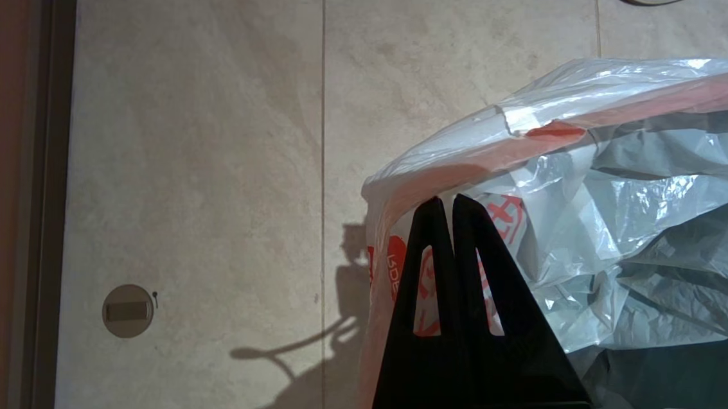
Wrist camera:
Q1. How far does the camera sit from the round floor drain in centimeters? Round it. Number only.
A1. 50

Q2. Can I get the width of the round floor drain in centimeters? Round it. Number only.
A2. 6

